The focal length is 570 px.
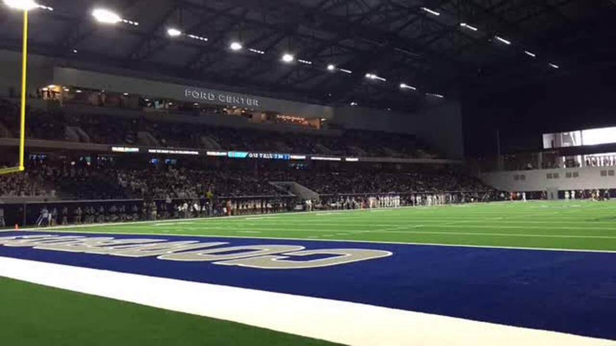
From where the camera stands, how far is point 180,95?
41.3 metres

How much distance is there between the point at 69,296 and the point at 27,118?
31968 mm

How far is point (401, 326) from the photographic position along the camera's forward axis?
4.80 m

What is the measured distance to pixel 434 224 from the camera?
1931 cm

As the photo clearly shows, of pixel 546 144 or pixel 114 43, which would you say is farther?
pixel 546 144

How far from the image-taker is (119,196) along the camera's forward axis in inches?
1330

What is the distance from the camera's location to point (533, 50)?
41688mm

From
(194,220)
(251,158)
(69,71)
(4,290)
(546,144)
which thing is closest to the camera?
(4,290)

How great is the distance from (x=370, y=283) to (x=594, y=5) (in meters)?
33.2

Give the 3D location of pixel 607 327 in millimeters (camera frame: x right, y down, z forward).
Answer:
(2376, 1229, 4516)

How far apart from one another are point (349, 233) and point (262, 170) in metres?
33.6

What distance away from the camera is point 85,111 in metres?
39.9

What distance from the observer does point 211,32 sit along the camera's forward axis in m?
36.0

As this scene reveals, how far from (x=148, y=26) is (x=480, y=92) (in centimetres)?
3773

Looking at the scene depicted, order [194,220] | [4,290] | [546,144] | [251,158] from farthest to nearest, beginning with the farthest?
[546,144], [251,158], [194,220], [4,290]

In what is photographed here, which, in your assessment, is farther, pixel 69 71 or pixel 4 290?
pixel 69 71

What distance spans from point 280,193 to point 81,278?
35.3 m

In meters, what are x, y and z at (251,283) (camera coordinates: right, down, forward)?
(-0.73, 1.43, 7.38)

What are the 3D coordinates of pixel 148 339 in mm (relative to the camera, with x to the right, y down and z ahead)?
(-1281, 1343, 4566)

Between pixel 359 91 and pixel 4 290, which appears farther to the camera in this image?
pixel 359 91

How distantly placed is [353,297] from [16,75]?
37151 mm

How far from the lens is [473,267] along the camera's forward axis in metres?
8.30

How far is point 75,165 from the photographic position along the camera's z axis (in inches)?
1511
